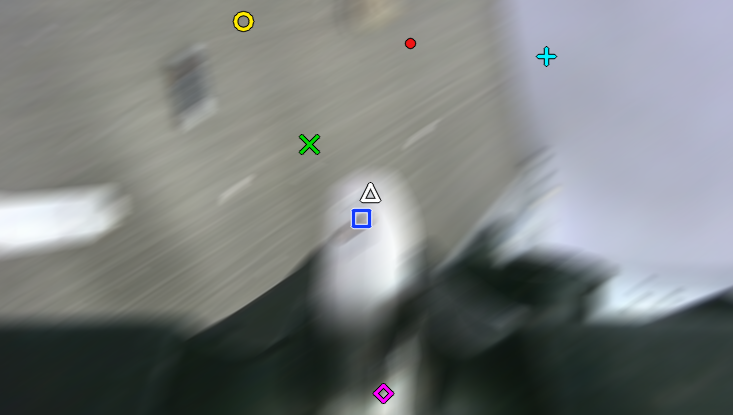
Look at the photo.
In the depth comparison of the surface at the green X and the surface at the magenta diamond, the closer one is the surface at the magenta diamond.
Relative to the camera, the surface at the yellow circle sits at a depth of 11.7 inches.
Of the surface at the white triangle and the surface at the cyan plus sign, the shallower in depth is the surface at the white triangle.
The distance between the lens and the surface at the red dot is 17.6 inches.
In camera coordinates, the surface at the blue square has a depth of 4.3 inches.
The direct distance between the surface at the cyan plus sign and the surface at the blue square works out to 25.1 inches.
